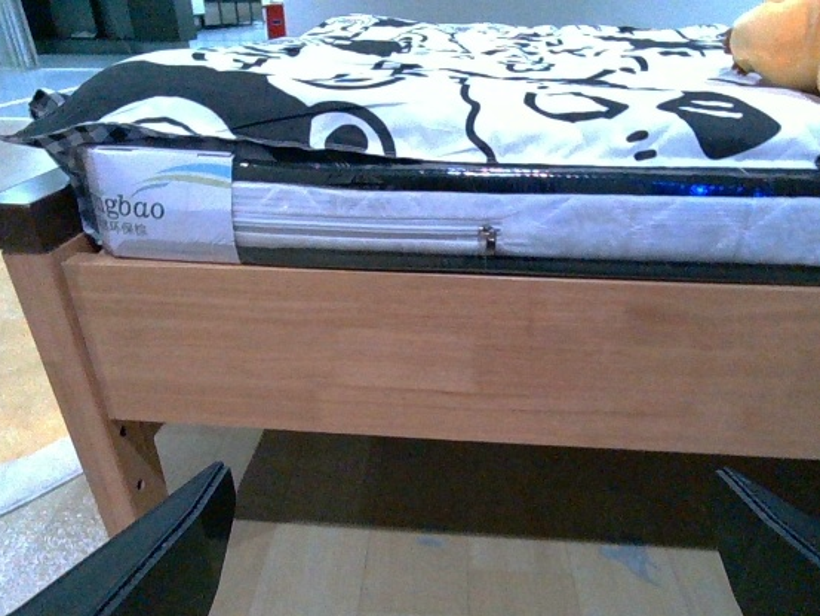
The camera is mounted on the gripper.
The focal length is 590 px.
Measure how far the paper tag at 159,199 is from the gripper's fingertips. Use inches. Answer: 16.8 inches.
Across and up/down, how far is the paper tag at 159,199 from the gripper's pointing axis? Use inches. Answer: 7.9 inches to the left; 1.8 inches down.
